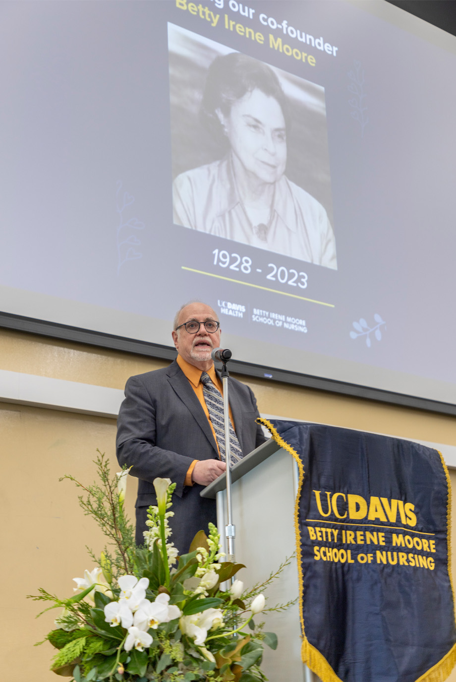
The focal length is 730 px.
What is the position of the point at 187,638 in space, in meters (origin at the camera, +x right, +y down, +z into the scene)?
(-0.08, 0.58, 1.42)

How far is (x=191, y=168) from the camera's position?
3.49 meters

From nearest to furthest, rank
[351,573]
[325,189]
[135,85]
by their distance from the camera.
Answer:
[351,573]
[135,85]
[325,189]

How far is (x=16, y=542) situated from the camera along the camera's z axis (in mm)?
2750

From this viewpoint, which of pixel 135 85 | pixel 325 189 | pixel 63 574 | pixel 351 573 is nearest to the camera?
pixel 351 573

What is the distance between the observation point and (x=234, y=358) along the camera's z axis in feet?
11.2

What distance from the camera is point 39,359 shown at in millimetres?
2986

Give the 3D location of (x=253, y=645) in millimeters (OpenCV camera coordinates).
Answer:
(54, 644, 1547)

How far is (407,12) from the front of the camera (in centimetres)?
480

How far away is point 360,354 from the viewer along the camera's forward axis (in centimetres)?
384

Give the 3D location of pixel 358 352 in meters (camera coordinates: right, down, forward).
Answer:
(0.68, 0.06, 3.84)

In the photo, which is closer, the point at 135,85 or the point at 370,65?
the point at 135,85

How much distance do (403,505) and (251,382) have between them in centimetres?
170

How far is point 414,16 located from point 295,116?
151 centimetres

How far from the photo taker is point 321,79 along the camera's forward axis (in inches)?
167

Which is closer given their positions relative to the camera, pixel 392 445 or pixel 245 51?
pixel 392 445

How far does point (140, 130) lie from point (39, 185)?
621mm

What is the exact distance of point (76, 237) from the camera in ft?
10.0

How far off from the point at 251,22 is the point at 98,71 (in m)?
1.09

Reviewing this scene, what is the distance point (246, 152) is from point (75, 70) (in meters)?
0.96

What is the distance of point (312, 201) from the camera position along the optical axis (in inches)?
155

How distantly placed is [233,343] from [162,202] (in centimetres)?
73

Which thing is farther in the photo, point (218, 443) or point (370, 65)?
point (370, 65)
